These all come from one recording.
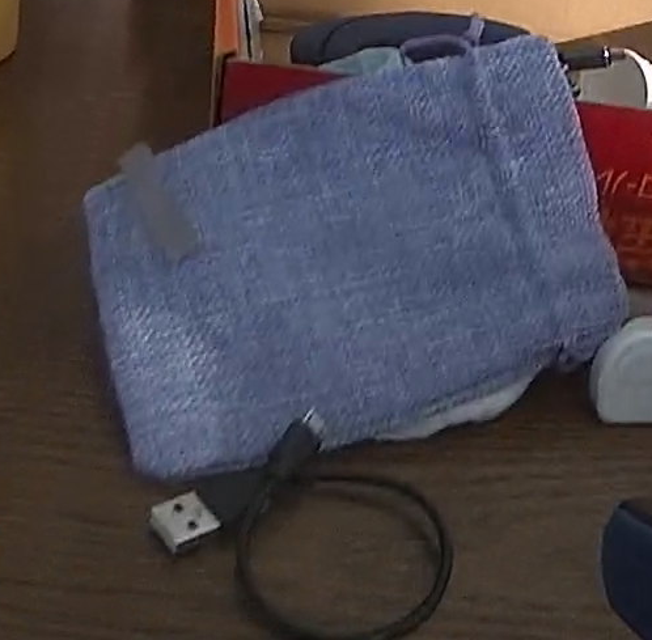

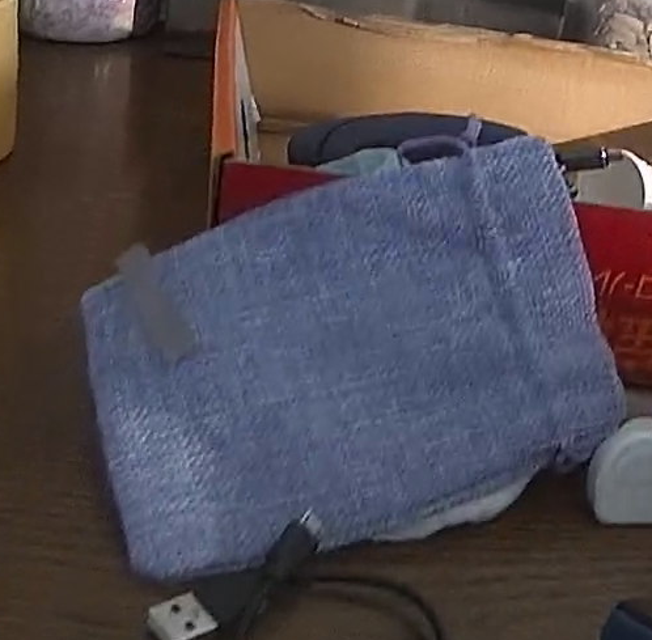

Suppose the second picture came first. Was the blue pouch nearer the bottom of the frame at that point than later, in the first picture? yes
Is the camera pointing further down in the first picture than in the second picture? yes
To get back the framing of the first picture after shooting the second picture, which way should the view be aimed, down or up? down
